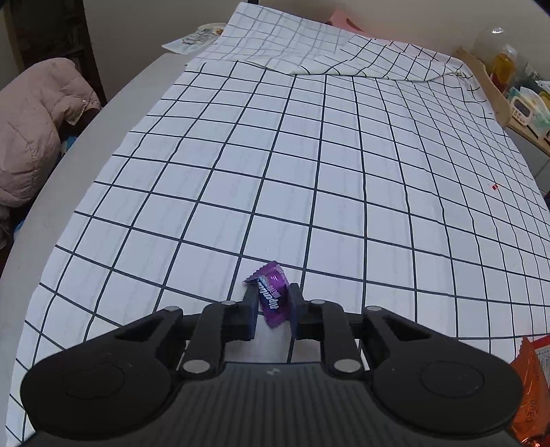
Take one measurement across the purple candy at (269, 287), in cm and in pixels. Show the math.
True span ≈ 3.5 cm
Edge pixels: (259, 268), (287, 319)
Span in the image = √((287 − 259)² + (319 − 268)²) = 58 px
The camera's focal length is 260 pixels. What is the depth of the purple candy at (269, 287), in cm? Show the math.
Distance from the camera = focal length × true span ÷ span in the image = 260 × 3.5 ÷ 58 = 15.7 cm
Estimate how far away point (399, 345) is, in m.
0.07
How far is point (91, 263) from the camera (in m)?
0.17
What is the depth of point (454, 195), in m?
0.25
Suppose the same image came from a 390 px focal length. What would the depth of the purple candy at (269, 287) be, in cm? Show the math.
Distance from the camera = focal length × true span ÷ span in the image = 390 × 3.5 ÷ 58 = 23.5 cm
